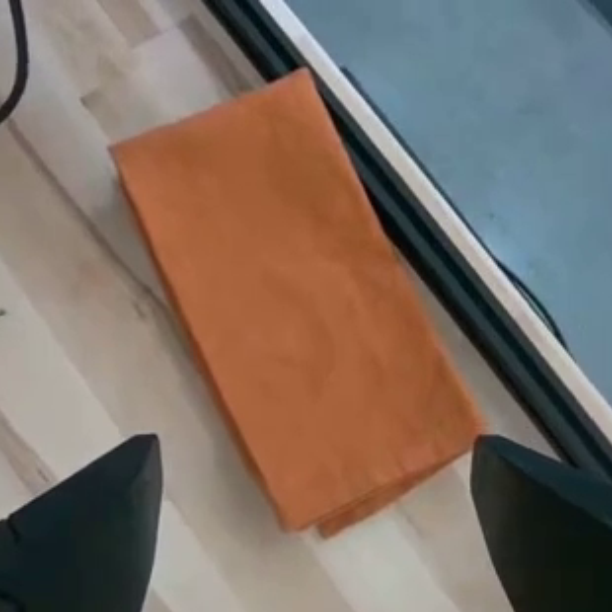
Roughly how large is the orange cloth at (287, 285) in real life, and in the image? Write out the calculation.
Physical span ≈ 23.1 cm
Opposite edges: (202, 112), (393, 498)
Span in the image = √((393 − 202)² + (498 − 112)²) = 431 px
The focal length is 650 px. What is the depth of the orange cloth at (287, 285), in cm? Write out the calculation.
Depth = focal length × physical span ÷ span in the image = 650 × 23.1 ÷ 431 = 34.8 cm
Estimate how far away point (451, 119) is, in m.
1.36
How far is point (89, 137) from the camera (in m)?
0.37
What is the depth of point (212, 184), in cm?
35.0
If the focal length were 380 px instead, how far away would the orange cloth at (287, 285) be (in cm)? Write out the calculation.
Depth = focal length × physical span ÷ span in the image = 380 × 23.1 ÷ 431 = 20.4 cm
